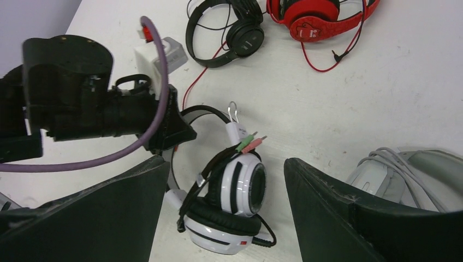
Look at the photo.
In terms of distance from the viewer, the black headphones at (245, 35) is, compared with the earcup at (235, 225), farther.
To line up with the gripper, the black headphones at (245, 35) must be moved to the left in this image.
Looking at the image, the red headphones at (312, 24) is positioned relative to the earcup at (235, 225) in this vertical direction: up.
